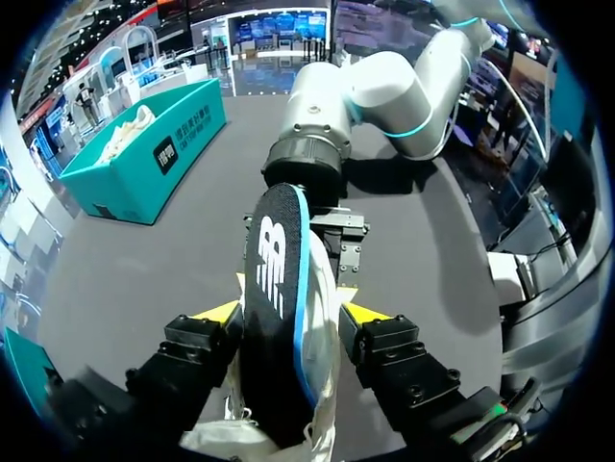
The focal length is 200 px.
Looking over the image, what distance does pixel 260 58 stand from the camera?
363.8 centimetres

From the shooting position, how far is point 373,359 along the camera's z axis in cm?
6.5

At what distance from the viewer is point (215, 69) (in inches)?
146.59

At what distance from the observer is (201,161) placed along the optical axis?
386mm

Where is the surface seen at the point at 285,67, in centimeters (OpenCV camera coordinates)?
(-33.7, -372.6, 357.3)

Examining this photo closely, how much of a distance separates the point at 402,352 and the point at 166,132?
0.409 meters

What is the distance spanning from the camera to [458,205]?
328 millimetres

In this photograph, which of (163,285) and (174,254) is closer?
(163,285)

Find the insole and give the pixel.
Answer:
(274, 319)

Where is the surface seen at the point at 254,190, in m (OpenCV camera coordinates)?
(-0.078, -0.068, 0.332)

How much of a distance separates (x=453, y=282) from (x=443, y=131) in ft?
0.782

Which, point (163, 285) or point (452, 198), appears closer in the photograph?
point (163, 285)

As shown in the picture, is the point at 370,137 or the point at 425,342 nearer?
the point at 425,342

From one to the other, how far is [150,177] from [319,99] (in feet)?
0.930

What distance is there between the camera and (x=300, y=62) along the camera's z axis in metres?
3.657

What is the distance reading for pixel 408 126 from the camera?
8.70 inches

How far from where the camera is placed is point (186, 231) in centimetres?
28.2

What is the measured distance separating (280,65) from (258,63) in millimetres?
676
